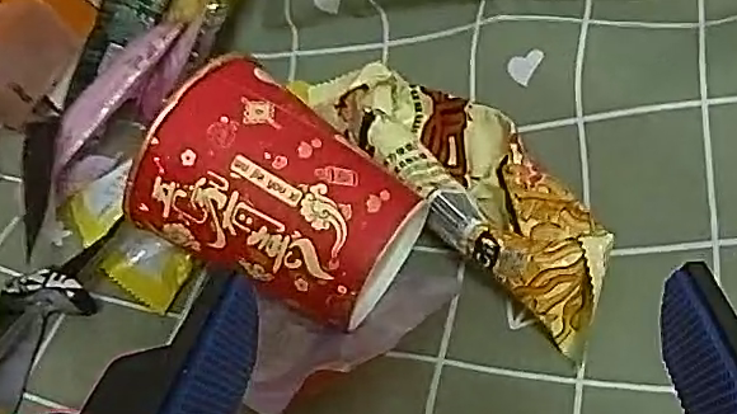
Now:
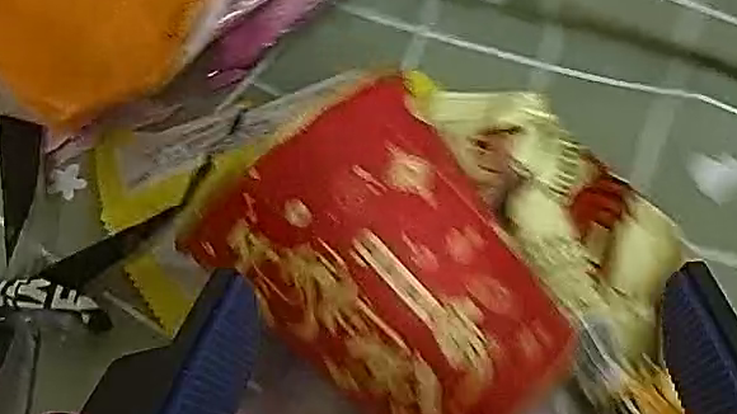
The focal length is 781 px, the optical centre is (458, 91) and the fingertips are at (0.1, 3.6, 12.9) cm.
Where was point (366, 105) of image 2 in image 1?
[219, 77]
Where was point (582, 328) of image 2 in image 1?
[434, 197]
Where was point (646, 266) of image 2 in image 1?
[487, 152]
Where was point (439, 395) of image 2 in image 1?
[316, 255]
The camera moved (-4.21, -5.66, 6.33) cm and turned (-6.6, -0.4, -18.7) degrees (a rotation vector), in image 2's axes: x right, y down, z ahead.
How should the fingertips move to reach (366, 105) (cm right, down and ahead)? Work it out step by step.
Same point in image 1: (219, 77)
Lens distortion: small
Corrected for the turn = (219, 77) rotated by (6.6, 0.4, 18.7) degrees = (253, -88)
Shift in y = -88 - 105 = -193 px
Pixels from centre = -88 - 91 = -179 px
Depth = (focal length * move down - pixels from centre * move ahead) / shift = (781 * (-5.66) - (-179) * 6.33) / (-193) = (-4420.46 - (-1133.07)) / (-193) = -3287.39 / (-193) = 17.0 cm
Right of the camera = (x - centre x) * depth / focal length = (366 - 458) * 17.0 / 781 = -2.0 cm
Down from the camera = (y - centre y) * depth / focal length = (105 - 91) * 17.0 / 781 = 0.3 cm
Offset = (right, down, depth) - fingertips = (-2.0, 0.3, 17.0) - (0.1, 3.6, 12.9) = (-2.1, -3.3, 4.1) cm
Between the fingers? no
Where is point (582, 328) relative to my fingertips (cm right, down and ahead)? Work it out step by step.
Same point in image 1: (434, 197)
Lens distortion: small
Corrected for the turn = (434, 197) rotated by (6.6, 0.4, 18.7) degrees = (422, 96)
Shift in y = 96 - 328 = -232 px
Pixels from centre = 96 - 91 = 5 px
Depth = (focal length * move down - pixels from centre * move ahead) / shift = (781 * (-5.66) - 5 * 6.33) / (-232) = (-4420.46 - 31.65) / (-232) = -4452.11 / (-232) = 19.2 cm
Right of the camera ~ 3.2 cm
Down from the camera ~ 6.1 cm
Offset = (right, down, depth) - fingertips = (3.2, 6.1, 19.2) - (0.1, 3.6, 12.9) = (3.1, 2.5, 6.3) cm
Between the fingers? no
